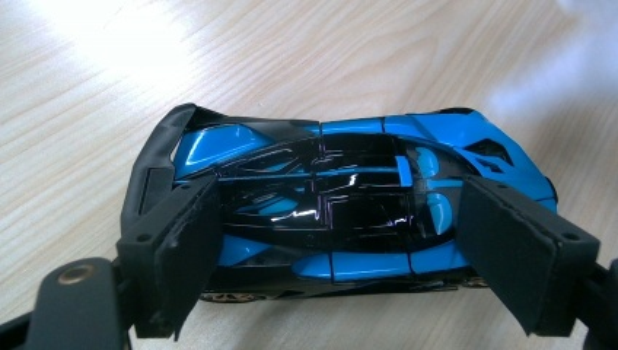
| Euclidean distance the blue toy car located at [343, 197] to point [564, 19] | 21 cm. |
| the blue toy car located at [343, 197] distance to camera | 9 cm. |
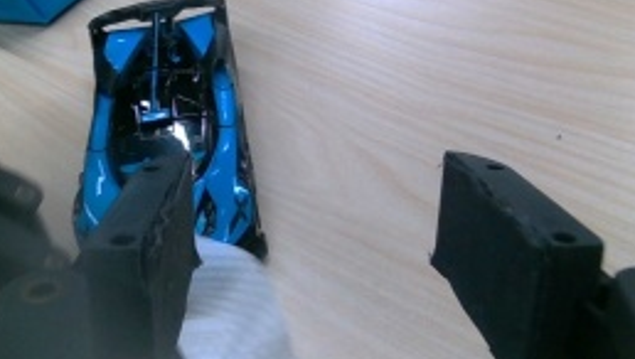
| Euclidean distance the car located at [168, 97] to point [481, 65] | 15 cm. |
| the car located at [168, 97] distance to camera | 22 cm. |
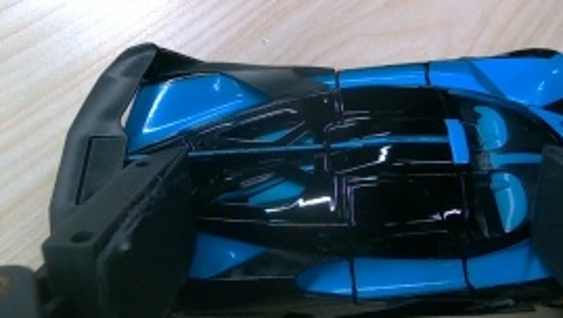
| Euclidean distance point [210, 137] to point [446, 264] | 6 cm. |
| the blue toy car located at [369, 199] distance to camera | 9 cm. |
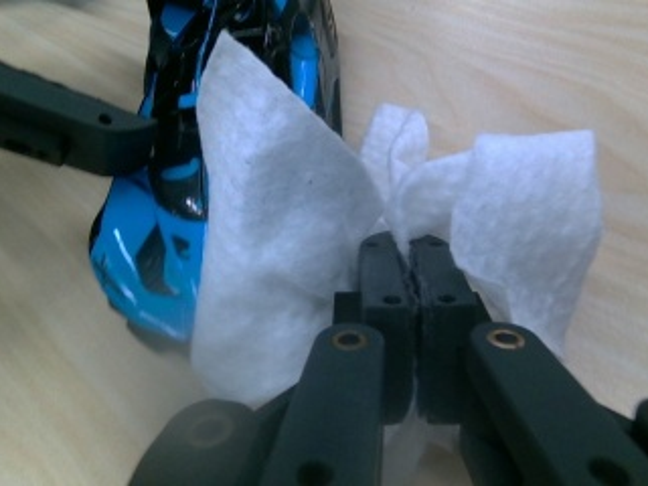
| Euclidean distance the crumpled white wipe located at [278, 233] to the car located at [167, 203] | 5 cm. |
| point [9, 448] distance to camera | 13 cm. |
